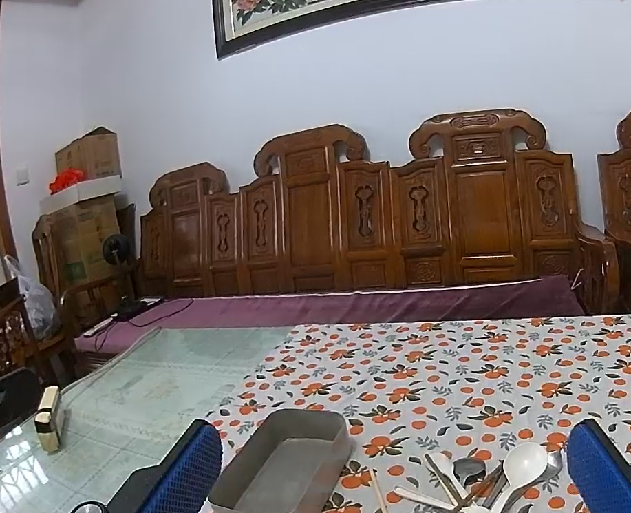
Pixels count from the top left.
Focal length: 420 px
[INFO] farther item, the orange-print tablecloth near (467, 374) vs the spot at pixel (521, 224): the spot at pixel (521, 224)
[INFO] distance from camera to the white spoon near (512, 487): 38.4 cm
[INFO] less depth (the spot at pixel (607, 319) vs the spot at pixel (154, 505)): the spot at pixel (154, 505)
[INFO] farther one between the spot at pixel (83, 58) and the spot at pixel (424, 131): the spot at pixel (83, 58)
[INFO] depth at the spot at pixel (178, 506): 8.3 cm
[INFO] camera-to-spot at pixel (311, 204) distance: 178.5 cm
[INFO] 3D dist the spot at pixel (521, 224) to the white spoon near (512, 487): 121.3 cm
